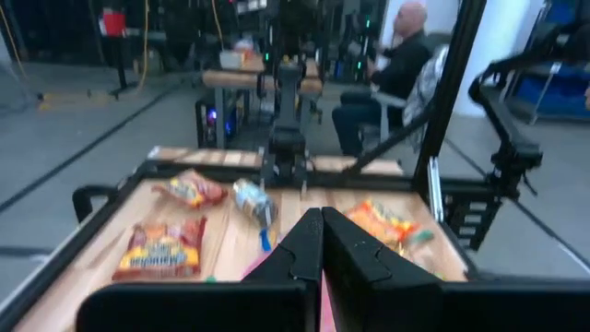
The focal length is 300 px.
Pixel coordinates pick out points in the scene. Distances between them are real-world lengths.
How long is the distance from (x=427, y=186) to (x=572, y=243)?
2120 millimetres

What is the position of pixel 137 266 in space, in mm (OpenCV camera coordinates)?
(-260, 159, 483)

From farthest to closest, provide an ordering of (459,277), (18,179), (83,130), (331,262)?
(83,130), (18,179), (459,277), (331,262)

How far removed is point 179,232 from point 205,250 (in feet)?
0.216

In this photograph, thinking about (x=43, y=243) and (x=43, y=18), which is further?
(x=43, y=18)

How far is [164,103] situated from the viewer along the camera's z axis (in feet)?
12.951

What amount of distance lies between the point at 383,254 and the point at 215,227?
595mm

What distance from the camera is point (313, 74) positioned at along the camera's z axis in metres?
2.128

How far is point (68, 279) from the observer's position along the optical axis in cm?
48.3

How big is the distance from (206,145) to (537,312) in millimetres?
2691

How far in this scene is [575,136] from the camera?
4189 millimetres

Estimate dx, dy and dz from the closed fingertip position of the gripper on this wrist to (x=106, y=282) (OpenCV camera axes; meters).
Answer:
(-0.322, 0.167, 0.373)

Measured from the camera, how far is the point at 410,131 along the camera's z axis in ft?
2.353

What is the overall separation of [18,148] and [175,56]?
7.582 feet

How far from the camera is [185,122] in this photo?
340.2 centimetres

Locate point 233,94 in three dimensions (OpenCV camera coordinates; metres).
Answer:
(-0.524, -0.615, 2.469)

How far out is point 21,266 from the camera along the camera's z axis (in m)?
1.515

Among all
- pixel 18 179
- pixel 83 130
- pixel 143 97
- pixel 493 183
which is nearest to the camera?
pixel 493 183

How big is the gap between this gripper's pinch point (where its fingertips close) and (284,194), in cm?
65.1

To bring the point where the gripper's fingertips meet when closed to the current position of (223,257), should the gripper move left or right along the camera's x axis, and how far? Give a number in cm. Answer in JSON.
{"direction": "left", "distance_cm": 14.6}

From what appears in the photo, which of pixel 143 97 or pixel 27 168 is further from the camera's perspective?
pixel 143 97

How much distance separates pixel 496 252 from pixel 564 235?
0.644 meters

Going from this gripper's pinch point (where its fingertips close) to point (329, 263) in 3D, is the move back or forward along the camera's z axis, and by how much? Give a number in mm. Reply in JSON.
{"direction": "back", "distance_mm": 21}

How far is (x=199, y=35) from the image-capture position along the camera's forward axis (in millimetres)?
3984

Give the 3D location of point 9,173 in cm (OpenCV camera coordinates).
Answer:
(-219.4, 3.8, 225.4)

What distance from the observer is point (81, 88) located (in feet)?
13.162
